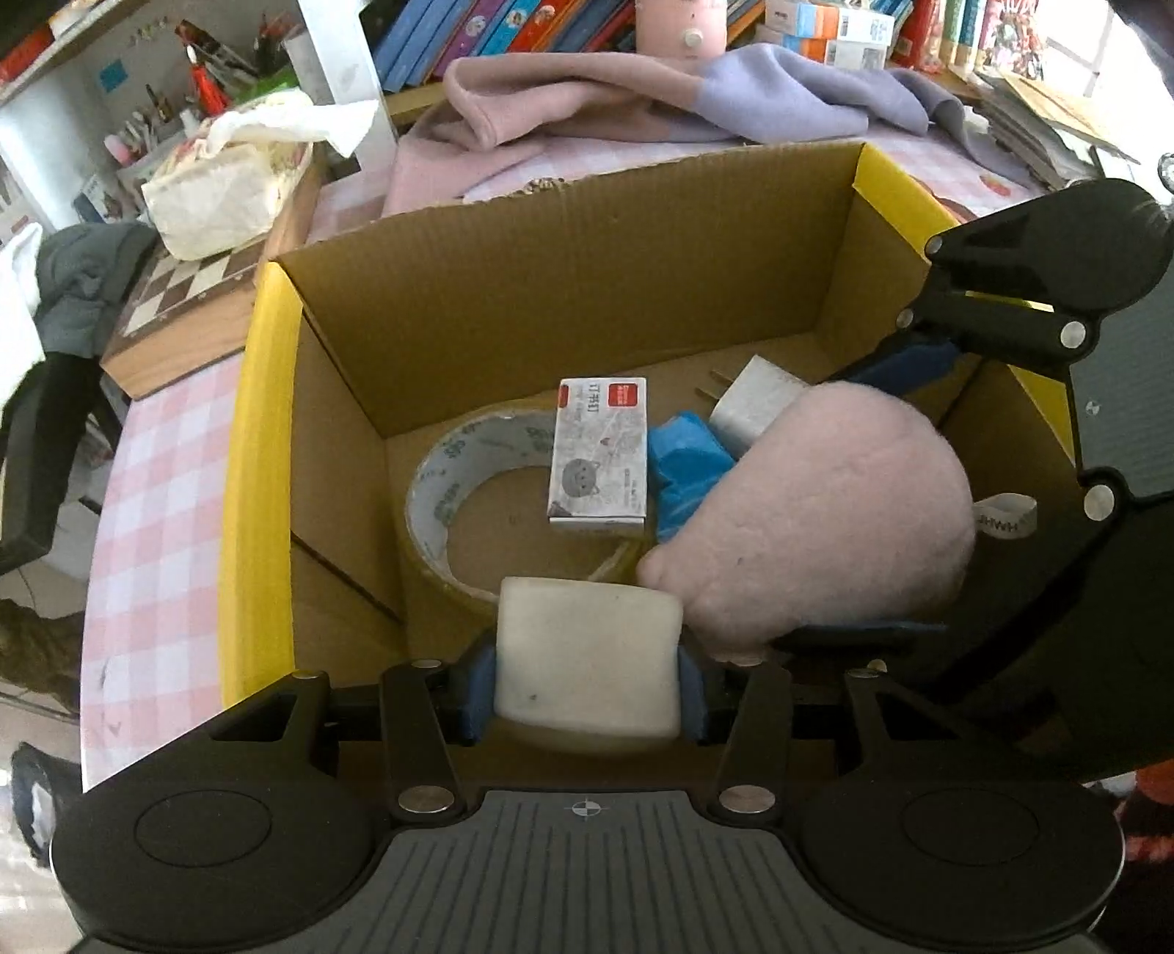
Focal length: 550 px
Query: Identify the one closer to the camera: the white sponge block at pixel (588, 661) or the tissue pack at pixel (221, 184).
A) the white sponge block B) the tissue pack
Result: A
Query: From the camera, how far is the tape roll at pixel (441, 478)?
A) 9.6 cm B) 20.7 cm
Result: B
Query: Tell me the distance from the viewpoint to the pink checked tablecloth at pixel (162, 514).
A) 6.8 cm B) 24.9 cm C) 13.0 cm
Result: B
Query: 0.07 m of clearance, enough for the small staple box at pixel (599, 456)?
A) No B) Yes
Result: B
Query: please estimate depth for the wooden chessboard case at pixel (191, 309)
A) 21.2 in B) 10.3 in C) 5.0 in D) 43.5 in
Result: B
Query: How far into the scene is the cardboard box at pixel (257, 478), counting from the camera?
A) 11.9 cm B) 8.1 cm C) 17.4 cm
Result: A
